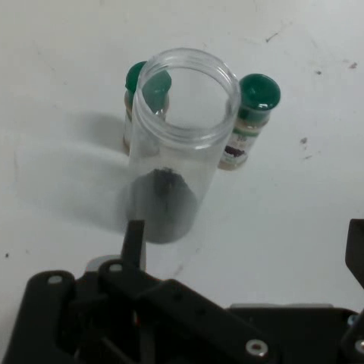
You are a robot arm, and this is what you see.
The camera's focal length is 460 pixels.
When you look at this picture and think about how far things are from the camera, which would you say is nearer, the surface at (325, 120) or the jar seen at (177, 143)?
The jar seen at (177, 143).
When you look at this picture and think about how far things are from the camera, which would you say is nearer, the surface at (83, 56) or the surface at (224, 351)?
The surface at (224, 351).
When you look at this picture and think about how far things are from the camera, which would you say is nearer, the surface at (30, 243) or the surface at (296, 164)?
The surface at (30, 243).
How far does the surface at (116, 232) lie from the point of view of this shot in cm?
About 40.8 centimeters.
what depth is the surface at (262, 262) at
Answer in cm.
About 41.4 centimeters.
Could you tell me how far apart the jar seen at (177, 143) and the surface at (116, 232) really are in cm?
About 16.7 centimeters.
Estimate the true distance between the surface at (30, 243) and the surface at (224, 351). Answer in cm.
About 33.0 centimeters.
